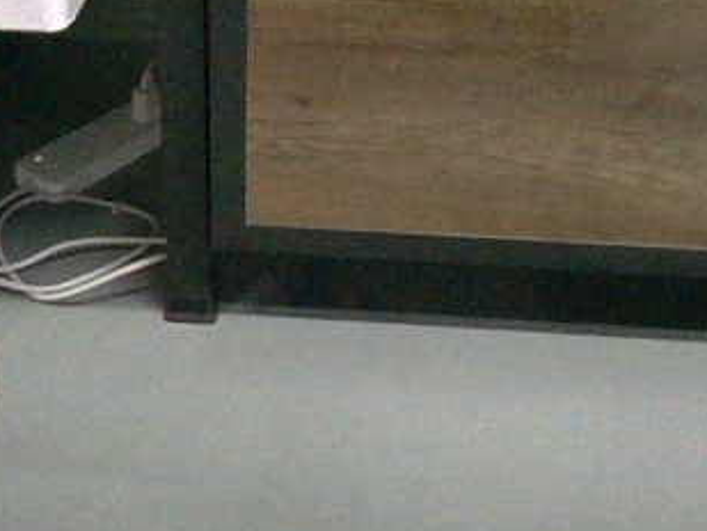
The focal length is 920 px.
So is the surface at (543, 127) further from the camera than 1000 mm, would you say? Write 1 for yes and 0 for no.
0

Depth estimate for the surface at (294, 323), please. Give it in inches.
Estimated at 34.7 in.

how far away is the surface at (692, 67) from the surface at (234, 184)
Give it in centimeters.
About 37.5 cm.

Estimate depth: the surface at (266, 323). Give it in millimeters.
It's roughly 880 mm from the lens.

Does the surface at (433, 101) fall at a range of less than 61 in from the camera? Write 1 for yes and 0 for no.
1

